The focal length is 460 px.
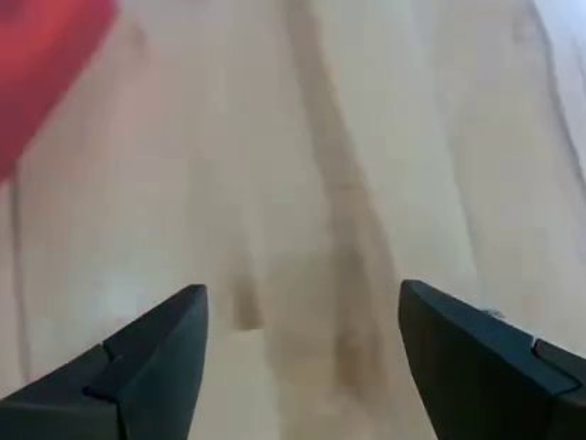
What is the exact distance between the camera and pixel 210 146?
186 mm

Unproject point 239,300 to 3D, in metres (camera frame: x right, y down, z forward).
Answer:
(-0.021, 0.030, 0.175)

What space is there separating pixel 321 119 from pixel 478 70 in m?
0.075

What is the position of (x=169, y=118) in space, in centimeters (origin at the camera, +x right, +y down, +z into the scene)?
(-5.0, -4.1, 18.6)

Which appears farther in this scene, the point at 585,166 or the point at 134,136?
the point at 585,166

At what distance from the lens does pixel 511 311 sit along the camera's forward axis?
0.186 meters

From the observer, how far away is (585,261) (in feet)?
0.636

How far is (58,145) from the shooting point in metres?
0.177

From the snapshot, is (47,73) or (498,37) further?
(498,37)

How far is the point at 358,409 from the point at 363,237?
0.065 meters

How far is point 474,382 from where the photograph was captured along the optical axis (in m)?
0.077

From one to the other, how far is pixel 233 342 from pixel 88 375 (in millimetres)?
111

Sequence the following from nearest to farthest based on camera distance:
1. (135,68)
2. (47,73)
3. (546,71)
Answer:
(47,73) < (135,68) < (546,71)

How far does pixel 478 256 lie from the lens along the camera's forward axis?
0.621 ft

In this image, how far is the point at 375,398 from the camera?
0.173 m

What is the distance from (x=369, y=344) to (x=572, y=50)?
0.528 feet

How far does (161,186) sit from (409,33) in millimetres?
126

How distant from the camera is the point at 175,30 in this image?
19.4 centimetres

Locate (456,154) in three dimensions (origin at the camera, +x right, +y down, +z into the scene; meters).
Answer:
(0.068, -0.027, 0.197)

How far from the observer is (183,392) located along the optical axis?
0.275 ft

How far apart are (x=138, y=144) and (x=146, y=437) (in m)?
0.138

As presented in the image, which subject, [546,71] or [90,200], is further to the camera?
[546,71]

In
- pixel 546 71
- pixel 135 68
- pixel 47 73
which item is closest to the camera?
pixel 47 73
